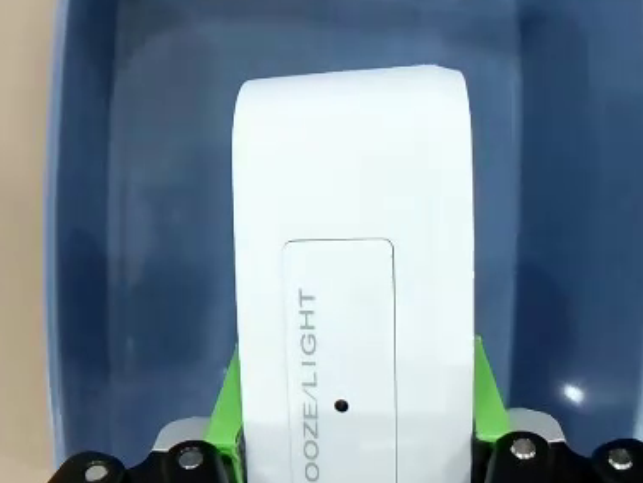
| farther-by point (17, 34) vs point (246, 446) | 10.9 cm |
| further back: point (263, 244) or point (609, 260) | point (609, 260) |
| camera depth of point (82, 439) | 17.8 cm |
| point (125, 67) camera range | 23.1 cm |
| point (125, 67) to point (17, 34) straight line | 5.1 cm |
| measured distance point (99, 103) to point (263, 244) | 12.3 cm |
